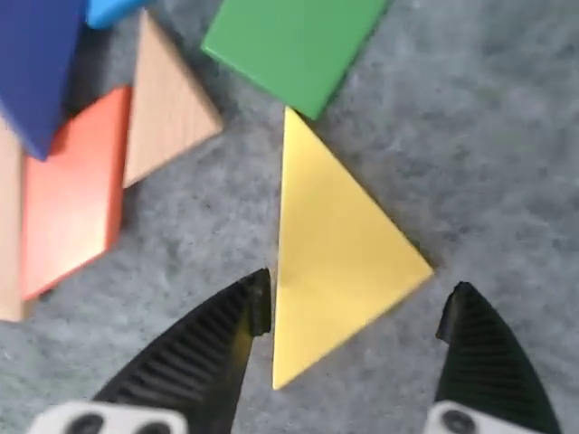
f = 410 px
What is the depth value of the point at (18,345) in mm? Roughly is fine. It's about 154 millimeters away.
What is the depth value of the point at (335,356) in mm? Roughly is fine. It's about 151 millimeters away.
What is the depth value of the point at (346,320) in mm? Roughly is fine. It's about 130 millimeters away.
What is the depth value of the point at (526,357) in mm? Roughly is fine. It's about 89 millimeters away.
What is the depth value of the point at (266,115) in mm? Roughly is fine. It's about 120 millimeters away.
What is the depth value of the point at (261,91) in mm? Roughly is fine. It's about 118 millimeters away.
